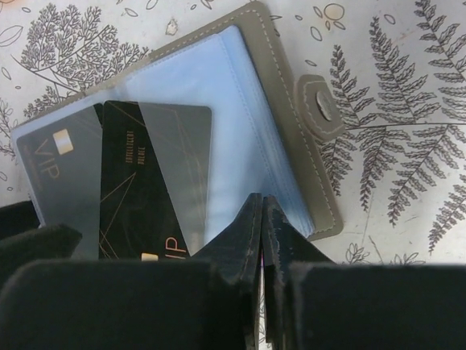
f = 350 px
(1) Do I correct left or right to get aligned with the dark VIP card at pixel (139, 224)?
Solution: Easy: left.
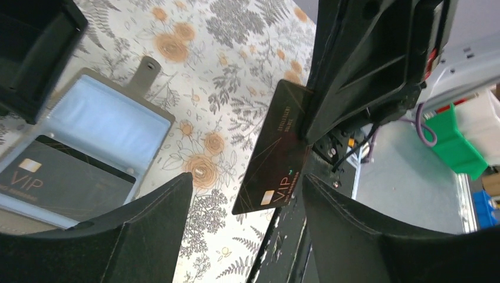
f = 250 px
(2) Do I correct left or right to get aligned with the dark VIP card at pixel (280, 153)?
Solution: Easy: right.
